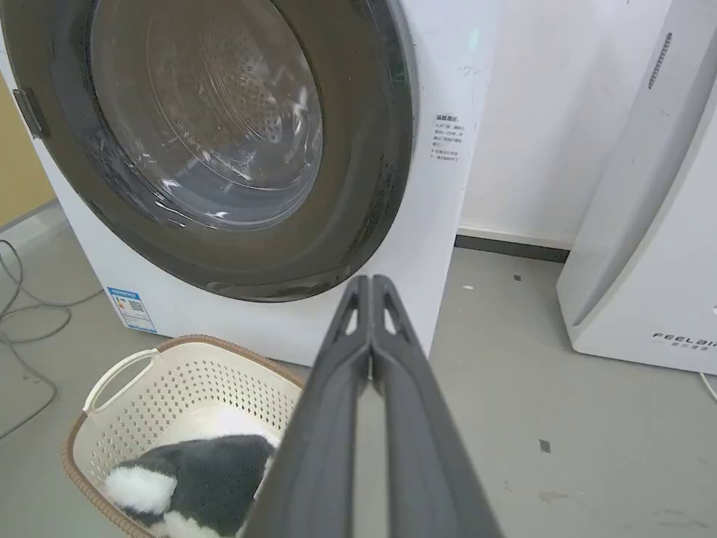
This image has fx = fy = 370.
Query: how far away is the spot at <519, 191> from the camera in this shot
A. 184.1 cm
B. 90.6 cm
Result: B. 90.6 cm
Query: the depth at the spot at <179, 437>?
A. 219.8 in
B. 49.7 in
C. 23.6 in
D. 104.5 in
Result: C. 23.6 in
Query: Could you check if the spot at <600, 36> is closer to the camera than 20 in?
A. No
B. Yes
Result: A. No
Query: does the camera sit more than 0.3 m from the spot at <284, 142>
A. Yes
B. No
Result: A. Yes
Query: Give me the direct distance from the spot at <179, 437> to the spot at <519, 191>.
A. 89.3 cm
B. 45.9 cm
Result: A. 89.3 cm
